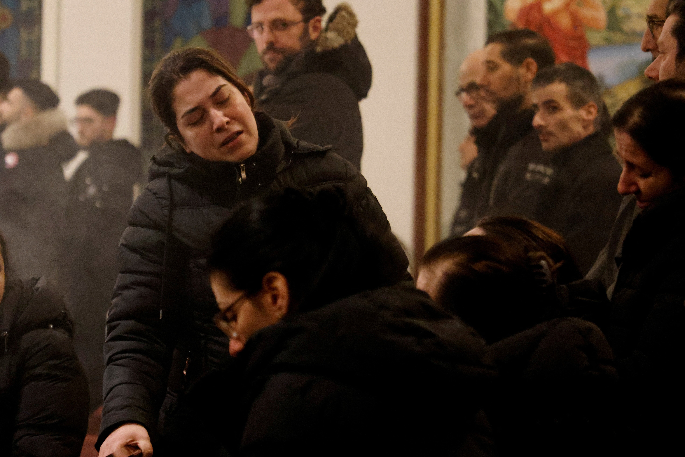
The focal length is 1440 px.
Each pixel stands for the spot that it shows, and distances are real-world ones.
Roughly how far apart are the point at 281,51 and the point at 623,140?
2.12 metres

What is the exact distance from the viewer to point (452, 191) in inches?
218

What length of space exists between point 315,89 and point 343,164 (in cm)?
108

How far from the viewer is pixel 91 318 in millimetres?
5848

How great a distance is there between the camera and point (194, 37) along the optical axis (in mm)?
5980

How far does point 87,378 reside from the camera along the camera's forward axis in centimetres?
489

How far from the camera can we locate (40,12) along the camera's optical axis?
6348 mm

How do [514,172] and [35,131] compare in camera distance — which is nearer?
[514,172]

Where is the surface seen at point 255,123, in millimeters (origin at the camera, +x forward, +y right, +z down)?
(4145, -252, -302)

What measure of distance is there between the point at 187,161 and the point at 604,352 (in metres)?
1.74

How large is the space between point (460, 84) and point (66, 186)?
184 cm

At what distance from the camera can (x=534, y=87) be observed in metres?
5.39

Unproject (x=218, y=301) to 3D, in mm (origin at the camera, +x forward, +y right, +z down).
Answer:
(2582, -224, 131)

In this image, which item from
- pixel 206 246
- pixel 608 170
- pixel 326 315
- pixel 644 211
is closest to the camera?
pixel 326 315

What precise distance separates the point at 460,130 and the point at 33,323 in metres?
1.86

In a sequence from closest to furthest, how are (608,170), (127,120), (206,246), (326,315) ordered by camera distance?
(326,315) < (206,246) < (608,170) < (127,120)

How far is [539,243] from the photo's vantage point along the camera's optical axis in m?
3.45

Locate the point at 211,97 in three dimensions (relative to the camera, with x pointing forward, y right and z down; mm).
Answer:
(4117, -376, -374)

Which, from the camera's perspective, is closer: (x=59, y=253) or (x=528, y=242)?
(x=528, y=242)

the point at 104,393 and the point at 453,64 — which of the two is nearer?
the point at 104,393

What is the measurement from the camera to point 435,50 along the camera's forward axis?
557 cm

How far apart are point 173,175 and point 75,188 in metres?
2.21

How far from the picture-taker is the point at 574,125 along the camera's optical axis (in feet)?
17.3
